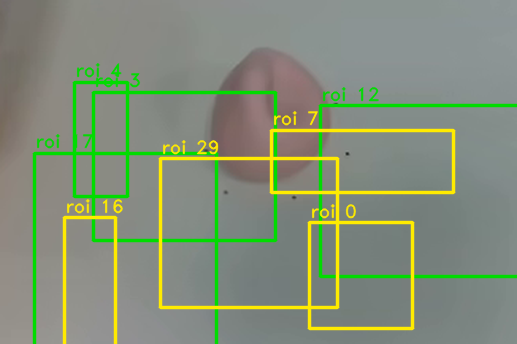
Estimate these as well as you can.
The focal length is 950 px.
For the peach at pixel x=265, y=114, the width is 7 centimeters.
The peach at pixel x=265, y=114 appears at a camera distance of 48 centimeters.
